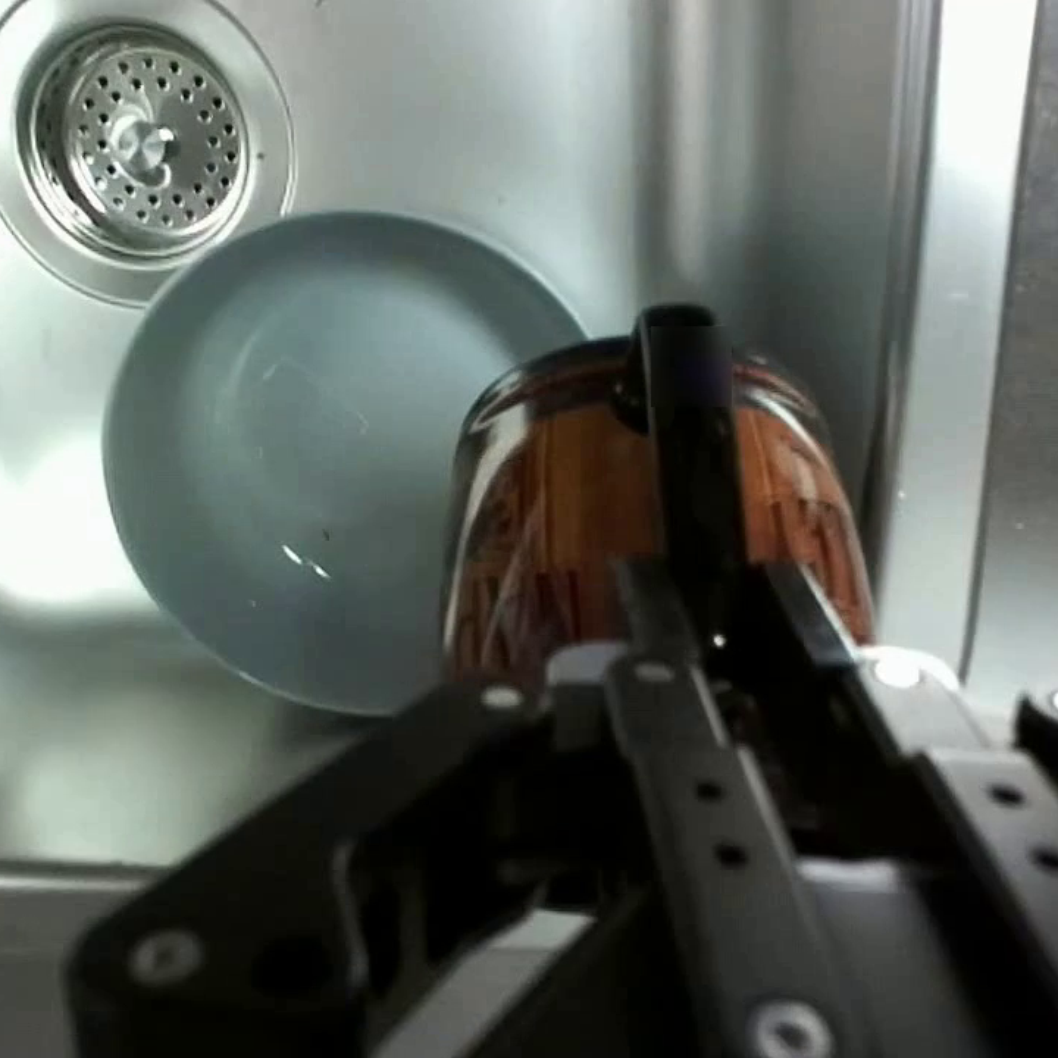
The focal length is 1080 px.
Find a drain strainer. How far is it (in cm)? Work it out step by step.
Position in the image: (137, 137)
Edge pixels: (26, 126), (242, 155)
Apparent span = sqrt((242 - 26)**2 + (155 - 126)**2) = 218 px
True span ~ 7.5 cm
Distance = focal length * true span / apparent span = 1080 * 7.5 / 218 = 37.2 cm
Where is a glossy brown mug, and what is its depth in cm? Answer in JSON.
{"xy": [562, 497], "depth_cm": 19.0}
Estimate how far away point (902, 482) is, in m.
0.266
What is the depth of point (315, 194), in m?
0.387
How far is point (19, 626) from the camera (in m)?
0.425
